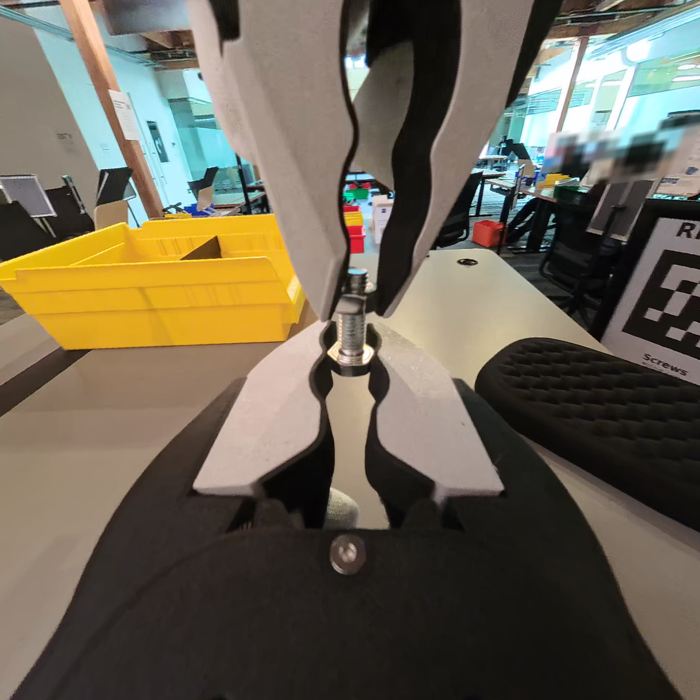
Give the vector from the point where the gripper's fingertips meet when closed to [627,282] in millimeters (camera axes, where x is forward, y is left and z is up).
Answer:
(369, -484, 108)

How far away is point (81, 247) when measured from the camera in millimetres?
379

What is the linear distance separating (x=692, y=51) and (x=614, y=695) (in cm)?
830.0

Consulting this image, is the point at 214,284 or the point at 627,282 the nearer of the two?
the point at 214,284

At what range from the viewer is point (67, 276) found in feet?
0.925

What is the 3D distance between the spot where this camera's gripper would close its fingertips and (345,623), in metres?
0.112

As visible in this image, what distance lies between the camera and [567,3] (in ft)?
14.622

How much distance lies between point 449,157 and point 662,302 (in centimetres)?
63.5

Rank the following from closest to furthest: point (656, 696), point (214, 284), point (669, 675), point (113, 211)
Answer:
1. point (656, 696)
2. point (669, 675)
3. point (214, 284)
4. point (113, 211)

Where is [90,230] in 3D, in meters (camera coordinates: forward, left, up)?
(2.914, 2.574, 1.189)

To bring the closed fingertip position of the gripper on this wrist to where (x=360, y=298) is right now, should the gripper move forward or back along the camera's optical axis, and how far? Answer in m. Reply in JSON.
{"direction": "back", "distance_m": 0.049}

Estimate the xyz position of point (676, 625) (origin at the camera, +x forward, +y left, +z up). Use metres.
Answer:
(0.131, -0.146, -0.123)

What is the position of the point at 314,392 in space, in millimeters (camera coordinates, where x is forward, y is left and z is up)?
(88, 11, -13)

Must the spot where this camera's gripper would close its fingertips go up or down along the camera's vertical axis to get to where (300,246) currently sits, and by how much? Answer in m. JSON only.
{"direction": "up", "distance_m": 0.017}

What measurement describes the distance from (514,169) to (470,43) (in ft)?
19.398

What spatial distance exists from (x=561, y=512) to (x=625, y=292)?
0.656m

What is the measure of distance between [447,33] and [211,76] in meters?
0.057

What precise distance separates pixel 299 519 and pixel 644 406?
25.0cm

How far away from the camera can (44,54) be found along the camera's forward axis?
4.338 meters

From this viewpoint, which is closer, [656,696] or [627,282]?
[656,696]

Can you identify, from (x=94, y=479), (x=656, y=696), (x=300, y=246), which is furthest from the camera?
(x=94, y=479)

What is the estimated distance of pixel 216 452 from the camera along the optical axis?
70 mm

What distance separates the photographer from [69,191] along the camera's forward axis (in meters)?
2.712

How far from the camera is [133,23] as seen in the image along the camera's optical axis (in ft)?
9.927

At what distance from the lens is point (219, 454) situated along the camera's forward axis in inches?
2.74

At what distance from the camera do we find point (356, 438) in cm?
22.4

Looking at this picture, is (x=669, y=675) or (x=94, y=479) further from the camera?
(x=94, y=479)
